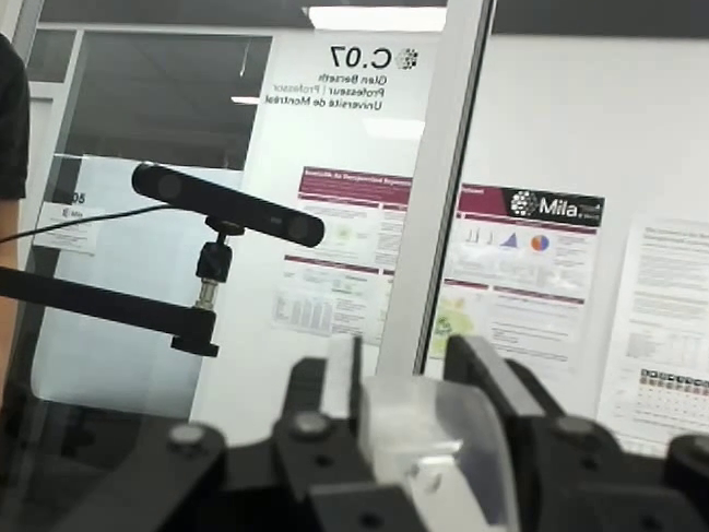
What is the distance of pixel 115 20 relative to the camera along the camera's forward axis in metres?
3.105

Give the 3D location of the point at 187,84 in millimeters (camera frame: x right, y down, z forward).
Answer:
(-630, -682, 2988)

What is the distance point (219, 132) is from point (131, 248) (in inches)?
21.22

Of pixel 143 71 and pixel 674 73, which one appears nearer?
pixel 674 73

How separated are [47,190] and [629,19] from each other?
214.7 centimetres

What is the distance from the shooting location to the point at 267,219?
679mm

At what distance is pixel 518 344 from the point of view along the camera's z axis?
8.773 feet

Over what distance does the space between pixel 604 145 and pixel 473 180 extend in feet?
1.348

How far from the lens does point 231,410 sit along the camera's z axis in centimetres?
278.4

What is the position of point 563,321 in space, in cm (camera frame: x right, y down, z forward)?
(65.3, 18.0, 264.2)

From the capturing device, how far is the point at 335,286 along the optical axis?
2.774 m

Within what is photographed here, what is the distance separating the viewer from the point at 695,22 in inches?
103.86

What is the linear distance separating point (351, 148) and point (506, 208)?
0.558 metres

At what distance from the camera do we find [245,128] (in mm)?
2909

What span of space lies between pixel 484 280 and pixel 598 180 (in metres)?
0.464

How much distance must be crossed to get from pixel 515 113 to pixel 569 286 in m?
0.600

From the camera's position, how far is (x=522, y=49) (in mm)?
2770

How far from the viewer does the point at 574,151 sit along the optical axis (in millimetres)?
2692

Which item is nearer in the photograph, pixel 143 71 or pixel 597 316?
pixel 597 316

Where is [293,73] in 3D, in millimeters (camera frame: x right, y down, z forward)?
(-223, -685, 2888)
